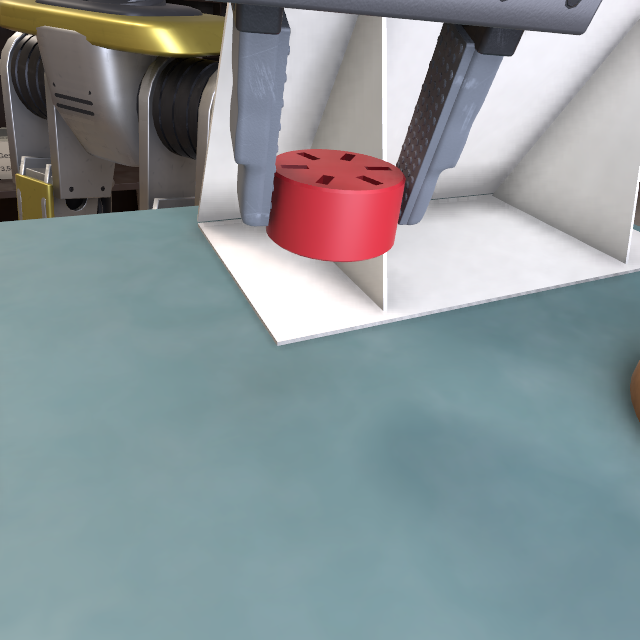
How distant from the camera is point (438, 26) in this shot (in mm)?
358

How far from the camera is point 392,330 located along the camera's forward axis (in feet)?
1.14

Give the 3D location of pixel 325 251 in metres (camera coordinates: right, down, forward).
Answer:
(0.002, -0.026, 0.194)

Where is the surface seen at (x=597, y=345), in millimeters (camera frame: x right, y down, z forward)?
(187, 17, 352)

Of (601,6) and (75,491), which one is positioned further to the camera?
(601,6)

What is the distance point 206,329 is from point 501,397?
0.18 meters

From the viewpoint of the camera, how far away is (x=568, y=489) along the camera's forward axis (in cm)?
24.5

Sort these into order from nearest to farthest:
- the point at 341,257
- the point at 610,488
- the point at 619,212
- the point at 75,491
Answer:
the point at 341,257 < the point at 75,491 < the point at 610,488 < the point at 619,212

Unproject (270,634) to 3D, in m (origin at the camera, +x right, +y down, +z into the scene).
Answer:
(-0.017, 0.109, 0.180)

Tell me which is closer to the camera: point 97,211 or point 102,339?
point 102,339

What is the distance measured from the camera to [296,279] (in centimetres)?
38.8

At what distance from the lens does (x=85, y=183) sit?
28.17 inches

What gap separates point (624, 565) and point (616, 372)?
5.74 inches

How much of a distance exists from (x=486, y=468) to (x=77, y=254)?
328mm

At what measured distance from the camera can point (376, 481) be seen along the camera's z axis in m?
0.24

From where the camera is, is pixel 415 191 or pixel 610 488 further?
pixel 610 488

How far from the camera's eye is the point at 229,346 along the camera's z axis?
0.32m

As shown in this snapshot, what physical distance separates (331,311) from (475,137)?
25.3 cm

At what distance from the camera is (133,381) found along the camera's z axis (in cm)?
28.3

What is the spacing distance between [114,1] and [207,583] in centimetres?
59.4

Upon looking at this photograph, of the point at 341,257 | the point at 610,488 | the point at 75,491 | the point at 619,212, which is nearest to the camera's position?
the point at 341,257

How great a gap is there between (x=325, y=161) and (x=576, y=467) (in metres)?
0.19

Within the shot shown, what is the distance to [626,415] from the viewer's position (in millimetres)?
293
